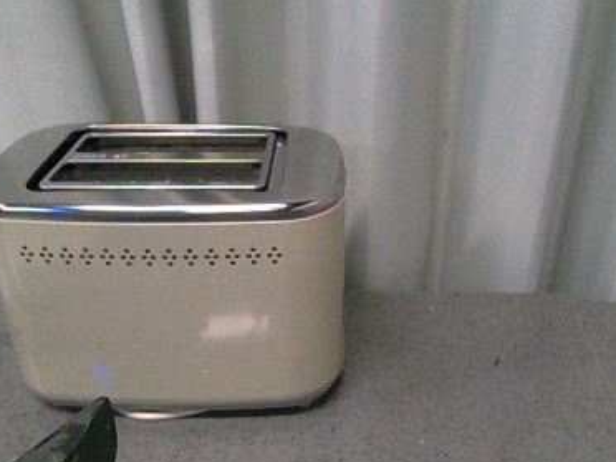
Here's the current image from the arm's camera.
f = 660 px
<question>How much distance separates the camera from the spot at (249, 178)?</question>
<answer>About 44.7 cm from the camera.</answer>
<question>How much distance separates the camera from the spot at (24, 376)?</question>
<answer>About 49.5 cm from the camera.</answer>
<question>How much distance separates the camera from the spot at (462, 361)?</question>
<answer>About 55.5 cm from the camera.</answer>
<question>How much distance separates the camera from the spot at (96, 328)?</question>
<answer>About 45.3 cm from the camera.</answer>
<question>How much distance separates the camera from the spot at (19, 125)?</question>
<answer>About 59.1 cm from the camera.</answer>
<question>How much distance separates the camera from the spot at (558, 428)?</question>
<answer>About 48.2 cm from the camera.</answer>
